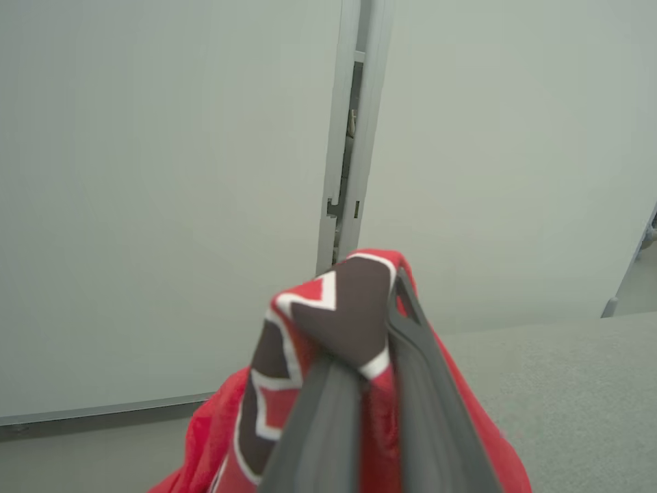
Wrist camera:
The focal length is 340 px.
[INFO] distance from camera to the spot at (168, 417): 75 cm
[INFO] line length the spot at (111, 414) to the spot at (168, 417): 12 cm
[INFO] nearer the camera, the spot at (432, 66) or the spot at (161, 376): the spot at (432, 66)
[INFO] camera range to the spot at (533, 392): 38 cm
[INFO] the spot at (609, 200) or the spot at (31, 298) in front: the spot at (31, 298)
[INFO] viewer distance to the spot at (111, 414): 75 cm
